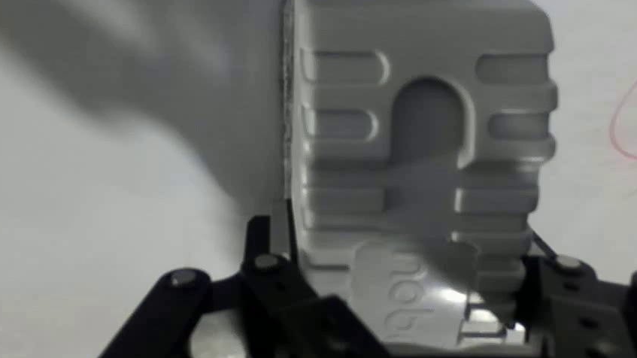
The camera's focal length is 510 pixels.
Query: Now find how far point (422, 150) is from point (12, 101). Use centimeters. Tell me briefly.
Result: Close to 10.8 cm.
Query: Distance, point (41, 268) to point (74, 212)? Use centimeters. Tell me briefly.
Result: Somewhere around 2.5 cm.
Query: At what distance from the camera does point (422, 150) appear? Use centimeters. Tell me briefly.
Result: Close to 12.1 cm.
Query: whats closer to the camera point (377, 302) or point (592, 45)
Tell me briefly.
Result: Closer: point (377, 302)
